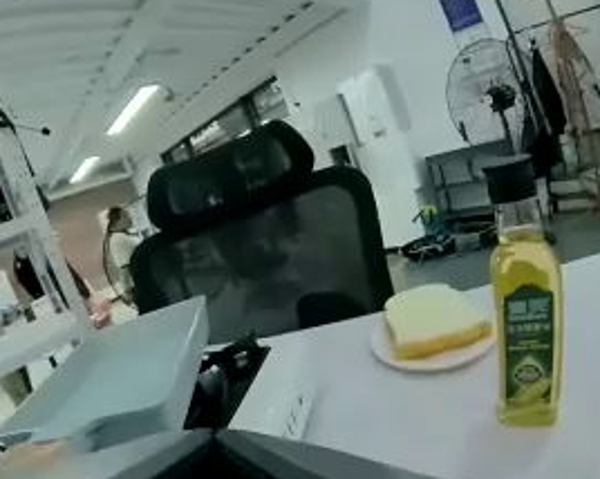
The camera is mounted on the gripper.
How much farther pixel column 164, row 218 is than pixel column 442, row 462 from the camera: 41.2 centimetres.
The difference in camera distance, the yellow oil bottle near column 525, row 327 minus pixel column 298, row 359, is -9.0 centimetres.
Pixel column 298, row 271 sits 65.9 centimetres from the camera.
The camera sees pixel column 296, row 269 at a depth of 65.9 centimetres.
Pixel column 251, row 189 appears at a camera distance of 68.3 centimetres.
